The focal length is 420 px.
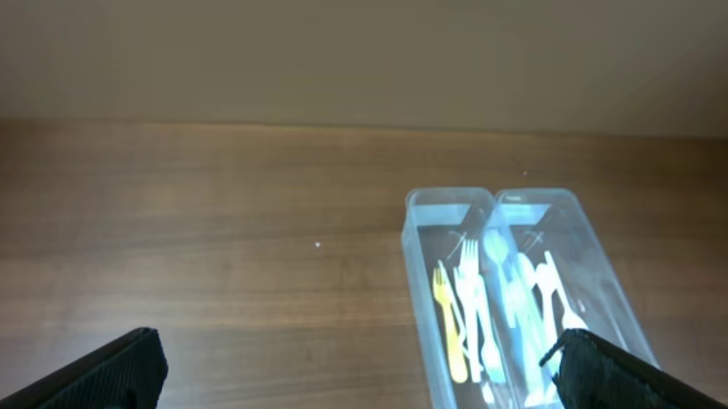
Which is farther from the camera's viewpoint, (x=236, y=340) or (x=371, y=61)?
(x=371, y=61)

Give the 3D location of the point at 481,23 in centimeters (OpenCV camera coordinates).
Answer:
(17.8, -27.3, 62.5)

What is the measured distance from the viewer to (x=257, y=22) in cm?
59.9

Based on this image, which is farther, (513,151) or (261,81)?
(513,151)

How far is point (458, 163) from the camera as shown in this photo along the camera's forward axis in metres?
0.775

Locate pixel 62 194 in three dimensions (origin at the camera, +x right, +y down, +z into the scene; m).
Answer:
(-0.470, -0.015, 0.645)

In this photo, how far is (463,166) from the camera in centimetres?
77.3

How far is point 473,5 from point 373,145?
0.290 meters

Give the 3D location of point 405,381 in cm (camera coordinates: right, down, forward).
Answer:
(5.5, 23.1, 54.6)

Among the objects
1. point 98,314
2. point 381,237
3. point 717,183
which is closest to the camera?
point 98,314

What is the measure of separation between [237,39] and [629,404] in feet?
2.163

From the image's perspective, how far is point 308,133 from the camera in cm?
77.5

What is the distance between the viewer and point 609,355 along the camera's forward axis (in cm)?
7.8

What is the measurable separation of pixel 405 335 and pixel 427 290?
0.070 metres

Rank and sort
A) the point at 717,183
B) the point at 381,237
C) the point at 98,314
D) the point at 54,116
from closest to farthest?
the point at 98,314, the point at 381,237, the point at 54,116, the point at 717,183

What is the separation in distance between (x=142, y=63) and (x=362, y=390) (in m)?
0.582

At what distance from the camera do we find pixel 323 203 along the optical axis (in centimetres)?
69.0

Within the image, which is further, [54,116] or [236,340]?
[54,116]

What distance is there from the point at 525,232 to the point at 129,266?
0.615 metres

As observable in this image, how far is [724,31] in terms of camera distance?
66.5cm

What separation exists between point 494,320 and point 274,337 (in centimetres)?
31.1

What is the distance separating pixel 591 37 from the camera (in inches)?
25.97

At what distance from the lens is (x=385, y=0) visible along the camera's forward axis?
1.911 ft
